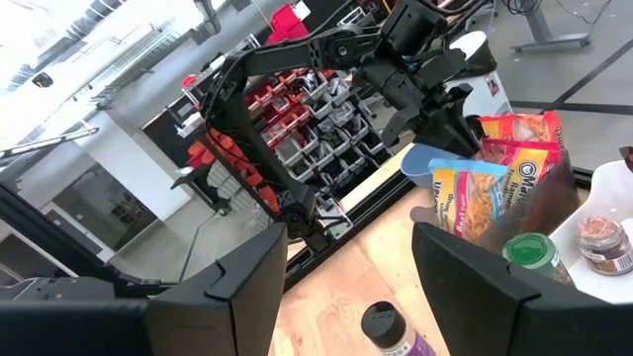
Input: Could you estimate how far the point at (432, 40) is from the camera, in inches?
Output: 17.0 inches
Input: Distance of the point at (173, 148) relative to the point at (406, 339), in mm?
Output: 4583 millimetres
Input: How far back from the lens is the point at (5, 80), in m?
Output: 3.158 metres
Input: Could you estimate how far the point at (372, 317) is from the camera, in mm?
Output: 353 millimetres
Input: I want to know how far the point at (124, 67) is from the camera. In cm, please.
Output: 426.4 centimetres
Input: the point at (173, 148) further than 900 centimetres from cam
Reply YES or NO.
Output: NO
